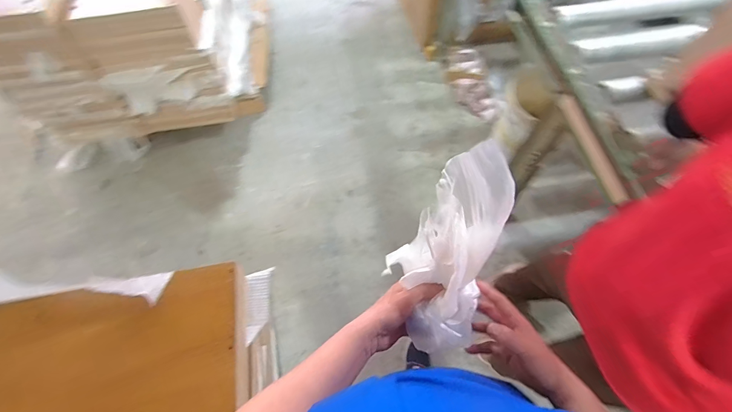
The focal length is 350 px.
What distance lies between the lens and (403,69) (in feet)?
6.575

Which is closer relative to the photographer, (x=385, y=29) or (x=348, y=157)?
(x=348, y=157)

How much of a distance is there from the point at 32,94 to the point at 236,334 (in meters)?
1.361

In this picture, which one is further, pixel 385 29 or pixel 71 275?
pixel 385 29

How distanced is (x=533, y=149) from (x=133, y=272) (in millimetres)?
1627

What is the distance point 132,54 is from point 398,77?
4.258 ft

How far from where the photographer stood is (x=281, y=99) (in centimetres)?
188.0

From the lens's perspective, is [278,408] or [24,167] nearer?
[278,408]

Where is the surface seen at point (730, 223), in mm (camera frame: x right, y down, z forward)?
(338, 17, 322)

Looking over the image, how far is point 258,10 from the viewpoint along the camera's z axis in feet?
6.583

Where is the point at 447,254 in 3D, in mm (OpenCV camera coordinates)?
(99, 59, 419)

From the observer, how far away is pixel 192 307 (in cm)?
80.0

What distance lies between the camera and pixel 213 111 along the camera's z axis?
160.9cm

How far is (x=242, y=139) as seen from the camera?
178.0 cm

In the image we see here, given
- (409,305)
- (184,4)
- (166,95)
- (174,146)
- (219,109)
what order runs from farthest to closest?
(174,146) → (219,109) → (166,95) → (184,4) → (409,305)

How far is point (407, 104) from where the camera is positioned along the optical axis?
1.746m

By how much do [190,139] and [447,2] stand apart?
144.6 cm

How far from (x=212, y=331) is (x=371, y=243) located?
32.89 inches

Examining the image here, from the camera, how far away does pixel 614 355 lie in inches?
21.73

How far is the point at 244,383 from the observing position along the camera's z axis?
0.784 m

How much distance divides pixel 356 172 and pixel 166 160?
0.961 meters

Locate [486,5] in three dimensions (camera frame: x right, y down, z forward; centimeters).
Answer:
(55.6, -92.2, 159.9)

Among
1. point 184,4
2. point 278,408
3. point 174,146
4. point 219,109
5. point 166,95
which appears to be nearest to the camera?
point 278,408
